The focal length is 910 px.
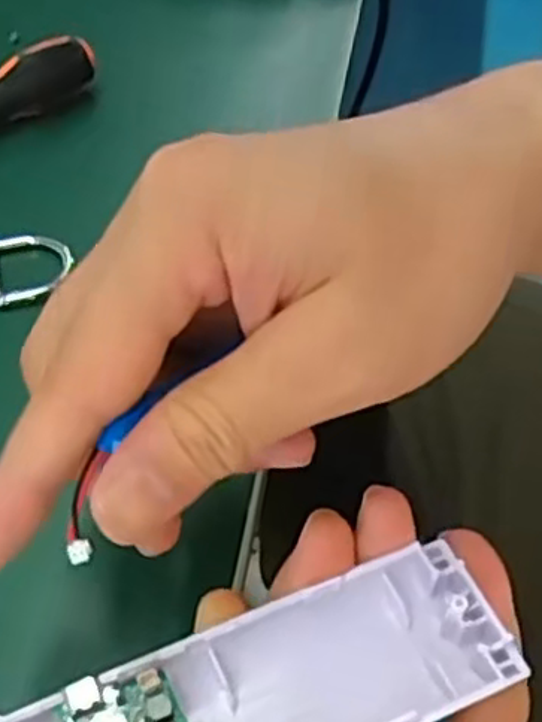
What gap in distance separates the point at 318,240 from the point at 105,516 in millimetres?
72

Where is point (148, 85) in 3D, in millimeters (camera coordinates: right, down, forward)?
(-58, -128, 432)

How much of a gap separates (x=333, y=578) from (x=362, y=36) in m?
0.34

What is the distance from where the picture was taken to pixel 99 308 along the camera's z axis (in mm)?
192

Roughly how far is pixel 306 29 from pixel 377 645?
1.082ft

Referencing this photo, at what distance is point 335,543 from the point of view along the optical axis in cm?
22.6

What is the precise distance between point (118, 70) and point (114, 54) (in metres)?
0.01

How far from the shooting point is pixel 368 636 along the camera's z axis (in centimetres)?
22.8

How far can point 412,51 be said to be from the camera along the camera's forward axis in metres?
2.19

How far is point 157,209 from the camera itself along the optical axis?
18.6cm

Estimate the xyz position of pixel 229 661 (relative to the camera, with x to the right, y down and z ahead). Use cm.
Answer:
(-1.0, 7.5, 22.0)

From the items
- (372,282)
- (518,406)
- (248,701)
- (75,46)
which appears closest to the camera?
(372,282)

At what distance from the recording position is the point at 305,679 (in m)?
0.22

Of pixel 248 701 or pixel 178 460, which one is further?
pixel 248 701

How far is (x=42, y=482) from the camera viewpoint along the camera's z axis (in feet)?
0.65

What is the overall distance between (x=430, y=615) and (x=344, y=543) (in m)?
0.03

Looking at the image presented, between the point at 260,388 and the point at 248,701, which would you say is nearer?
the point at 260,388

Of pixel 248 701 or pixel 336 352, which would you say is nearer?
pixel 336 352

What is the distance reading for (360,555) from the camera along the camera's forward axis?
0.753 ft

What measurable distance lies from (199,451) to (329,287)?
4.5 cm

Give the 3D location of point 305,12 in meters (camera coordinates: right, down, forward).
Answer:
(0.016, -0.173, 0.469)

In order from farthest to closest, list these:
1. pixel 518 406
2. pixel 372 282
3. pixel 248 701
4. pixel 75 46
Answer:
pixel 518 406
pixel 75 46
pixel 248 701
pixel 372 282

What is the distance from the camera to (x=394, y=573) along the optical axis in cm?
23.3
